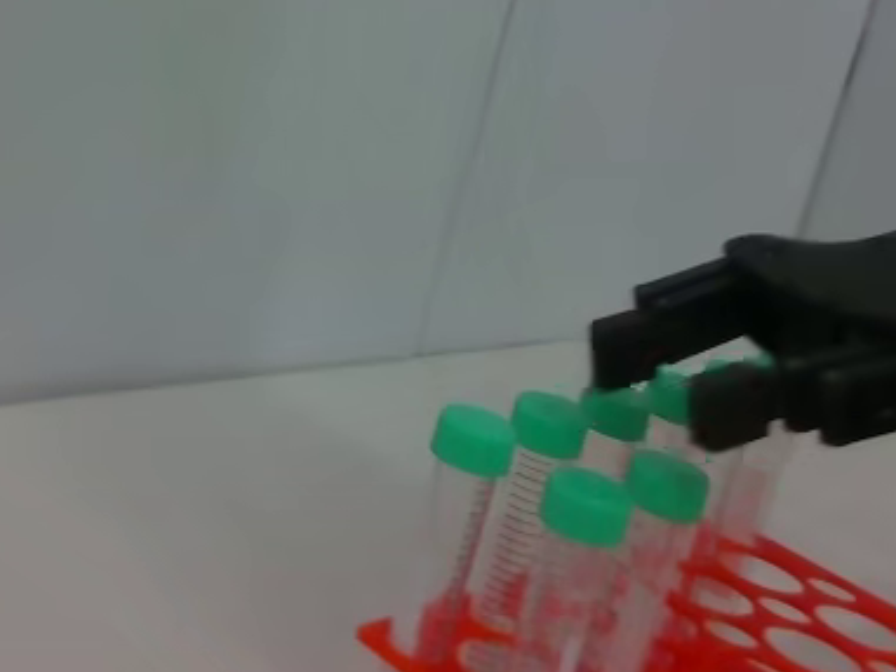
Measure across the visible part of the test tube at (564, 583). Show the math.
Physical size: about 1.8 cm
Opposite edges: (531, 574), (603, 595)
Size in pixels = sqrt((603 - 531)^2 + (595 - 574)^2) = 75 px
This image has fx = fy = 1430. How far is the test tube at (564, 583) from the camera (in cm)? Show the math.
Distance = focal length * physical size / size in pixels = 1430 * 1.8 / 75 = 34.3 cm
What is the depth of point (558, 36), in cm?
77.9
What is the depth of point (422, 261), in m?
0.764
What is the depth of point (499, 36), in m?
0.749
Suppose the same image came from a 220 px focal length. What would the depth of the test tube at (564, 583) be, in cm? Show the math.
Distance = focal length * physical size / size in pixels = 220 * 1.8 / 75 = 5.3 cm
